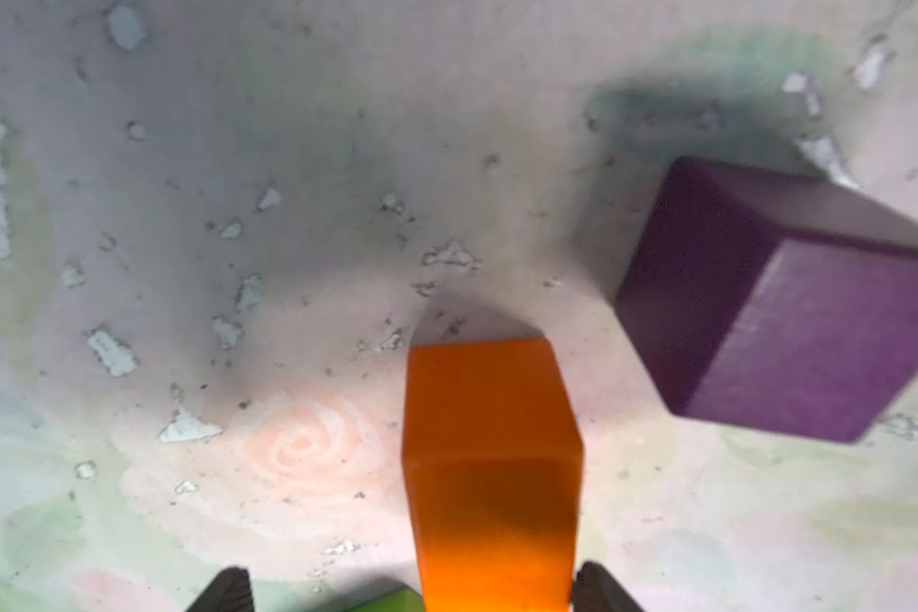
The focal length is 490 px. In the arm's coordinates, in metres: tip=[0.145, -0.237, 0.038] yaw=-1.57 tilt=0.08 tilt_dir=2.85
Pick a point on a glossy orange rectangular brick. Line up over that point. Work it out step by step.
Glossy orange rectangular brick: pixel (487, 508)
Going straight down, the gripper lands at: (415, 558)
Gap right in the picture ≈ 0.012 m
Gap up in the picture ≈ 0.019 m
Picture right, in the arm's axes = (cos(yaw), sin(yaw)) = (cos(-1.57), sin(-1.57)) = (0.001, -1.000)
Picture up, in the arm's axes = (-sin(yaw), cos(yaw)) = (1.000, 0.001)
Move = gap right × picture right + gap up × picture up = 0.012 × (0.001, -1.000) + 0.019 × (1.000, 0.001) = (0.019, -0.012) m
Target = tip + move = (0.145, -0.237) + (0.019, -0.012) = (0.164, -0.249) m
Length of the move = √(0.019² + (-0.012)²) = 0.022 m
Lined up already (within 0.02 m)? 0.022 ≥ 0.02, so no
